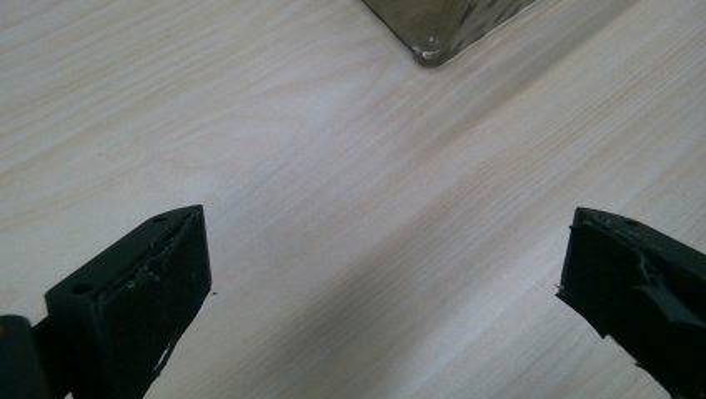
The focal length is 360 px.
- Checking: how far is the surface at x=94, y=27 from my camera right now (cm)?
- 19 cm from the camera.
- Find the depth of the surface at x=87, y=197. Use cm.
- Maybe 16 cm.
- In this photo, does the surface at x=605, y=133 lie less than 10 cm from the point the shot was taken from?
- no
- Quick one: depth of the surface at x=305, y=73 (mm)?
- Close to 189 mm.
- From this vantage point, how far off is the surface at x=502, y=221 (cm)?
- Maybe 17 cm.
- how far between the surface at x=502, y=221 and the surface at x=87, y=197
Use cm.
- The distance is about 19 cm.
